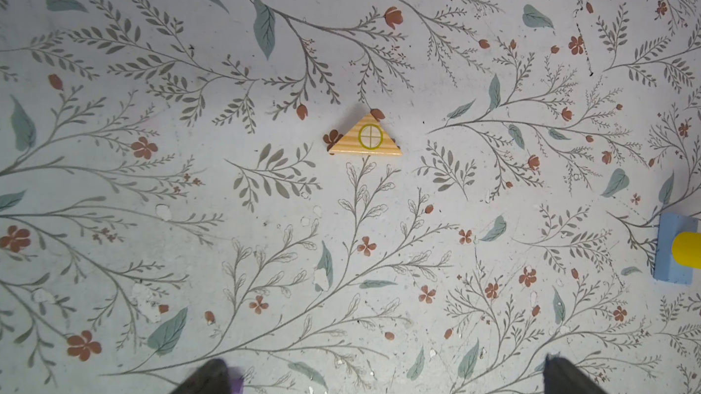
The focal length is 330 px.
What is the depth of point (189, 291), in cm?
23.3
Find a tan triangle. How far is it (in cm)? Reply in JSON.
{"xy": [367, 138], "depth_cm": 24.7}
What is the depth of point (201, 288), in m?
0.235
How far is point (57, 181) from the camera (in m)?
0.216
